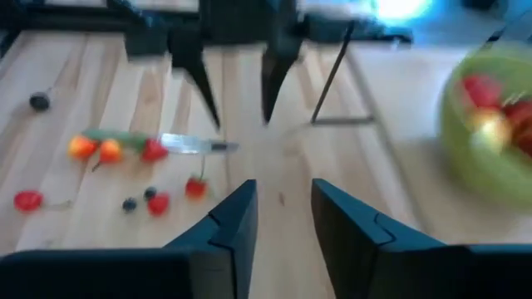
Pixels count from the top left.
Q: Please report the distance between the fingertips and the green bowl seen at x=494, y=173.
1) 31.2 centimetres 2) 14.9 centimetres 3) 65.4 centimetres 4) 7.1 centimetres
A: 2)
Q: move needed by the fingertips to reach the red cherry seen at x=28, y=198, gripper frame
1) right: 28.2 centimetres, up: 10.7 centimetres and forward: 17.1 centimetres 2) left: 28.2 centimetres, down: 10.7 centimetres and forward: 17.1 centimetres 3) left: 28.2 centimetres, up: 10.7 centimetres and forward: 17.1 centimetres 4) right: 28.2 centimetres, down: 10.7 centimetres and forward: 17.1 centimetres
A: 2)
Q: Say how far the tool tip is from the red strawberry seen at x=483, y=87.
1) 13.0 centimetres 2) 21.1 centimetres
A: 2)
